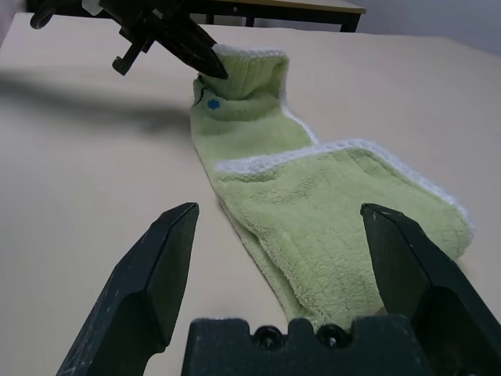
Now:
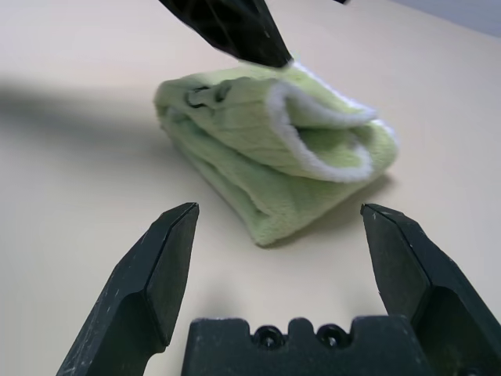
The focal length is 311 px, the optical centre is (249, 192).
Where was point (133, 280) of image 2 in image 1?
on the gripper
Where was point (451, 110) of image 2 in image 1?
out of view
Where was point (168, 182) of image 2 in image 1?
[219, 241]
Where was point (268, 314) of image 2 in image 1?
out of view
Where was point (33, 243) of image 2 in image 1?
[83, 295]
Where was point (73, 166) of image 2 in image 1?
[129, 213]
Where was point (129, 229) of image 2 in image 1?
hidden
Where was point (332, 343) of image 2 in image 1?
on the gripper
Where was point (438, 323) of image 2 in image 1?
on the gripper
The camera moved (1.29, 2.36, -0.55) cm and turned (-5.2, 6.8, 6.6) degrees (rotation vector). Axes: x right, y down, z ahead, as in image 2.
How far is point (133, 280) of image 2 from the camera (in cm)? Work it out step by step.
Same point in image 1: it moves with the camera, so can't triangulate
Depth by eye ≈ 8.0 cm
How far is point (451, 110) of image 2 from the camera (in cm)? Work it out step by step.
Same point in image 1: out of view, so can't triangulate
Depth by eye ≈ 37.7 cm
